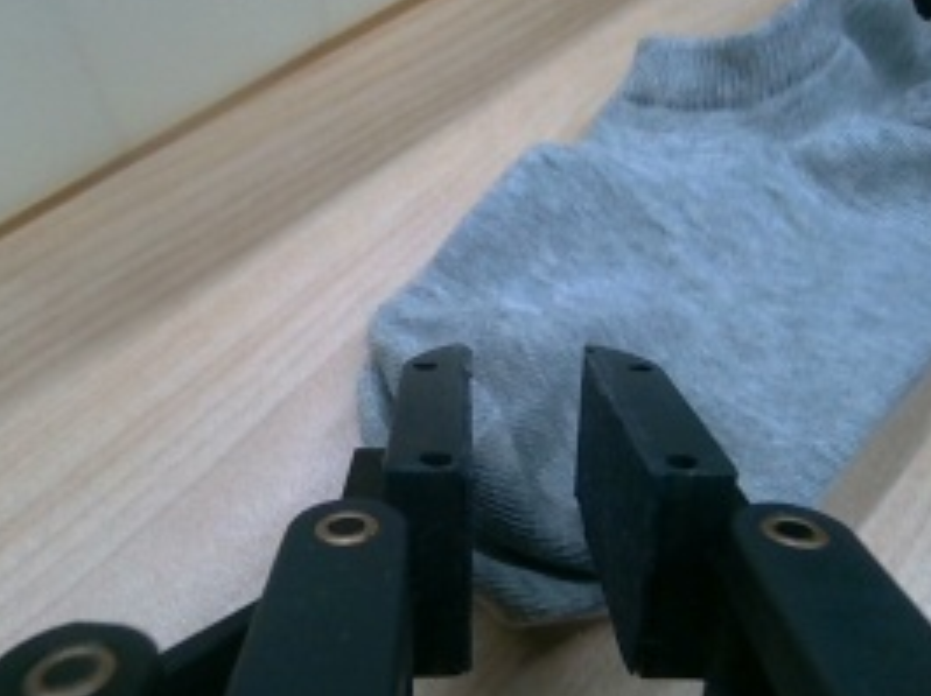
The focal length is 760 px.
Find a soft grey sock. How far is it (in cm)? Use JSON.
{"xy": [789, 215], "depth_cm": 13.6}
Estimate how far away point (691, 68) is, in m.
0.155
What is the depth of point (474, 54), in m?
0.191
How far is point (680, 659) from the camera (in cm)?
7.5
